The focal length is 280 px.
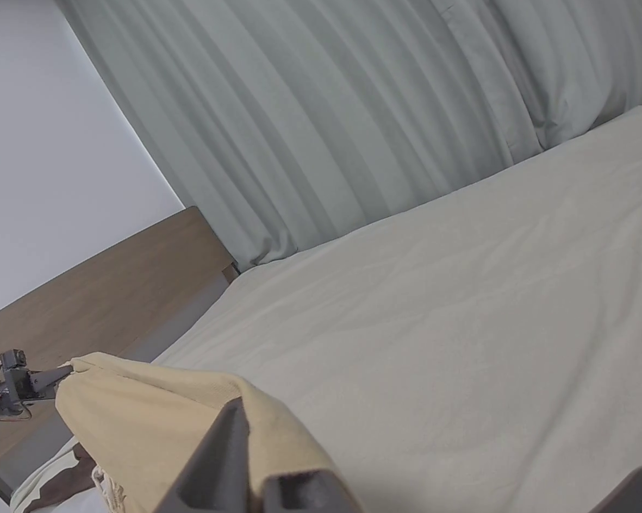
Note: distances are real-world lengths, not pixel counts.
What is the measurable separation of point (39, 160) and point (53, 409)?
1062mm

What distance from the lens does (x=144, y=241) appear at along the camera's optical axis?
111.0 cm

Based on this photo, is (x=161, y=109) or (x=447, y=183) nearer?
(x=447, y=183)

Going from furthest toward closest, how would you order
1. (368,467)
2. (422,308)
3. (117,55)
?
(117,55) > (422,308) > (368,467)

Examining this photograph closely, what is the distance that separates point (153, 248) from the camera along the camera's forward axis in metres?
1.14

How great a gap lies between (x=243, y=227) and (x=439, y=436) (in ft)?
4.19

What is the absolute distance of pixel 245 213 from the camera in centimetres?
135.8

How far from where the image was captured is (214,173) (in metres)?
1.29

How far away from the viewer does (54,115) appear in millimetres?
895

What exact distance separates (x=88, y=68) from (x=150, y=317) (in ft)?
5.07

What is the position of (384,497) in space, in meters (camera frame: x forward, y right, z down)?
(0.247, 0.080, 0.250)

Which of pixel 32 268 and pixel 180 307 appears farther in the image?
pixel 180 307

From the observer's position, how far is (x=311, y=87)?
1010mm

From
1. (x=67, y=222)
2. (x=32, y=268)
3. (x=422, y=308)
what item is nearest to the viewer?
(x=422, y=308)

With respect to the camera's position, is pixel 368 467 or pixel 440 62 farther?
pixel 440 62

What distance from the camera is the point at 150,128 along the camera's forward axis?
1.23 m

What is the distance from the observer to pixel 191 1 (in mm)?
882

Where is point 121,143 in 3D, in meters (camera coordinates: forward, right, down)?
(1.209, -1.053, -0.630)

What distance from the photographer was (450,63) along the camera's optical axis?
2.798ft

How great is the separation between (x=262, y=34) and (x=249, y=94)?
0.854 ft

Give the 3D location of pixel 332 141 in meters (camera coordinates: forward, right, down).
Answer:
(1.108, 0.060, -0.463)

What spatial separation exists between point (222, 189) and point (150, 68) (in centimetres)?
75.5

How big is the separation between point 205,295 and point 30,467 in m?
1.06
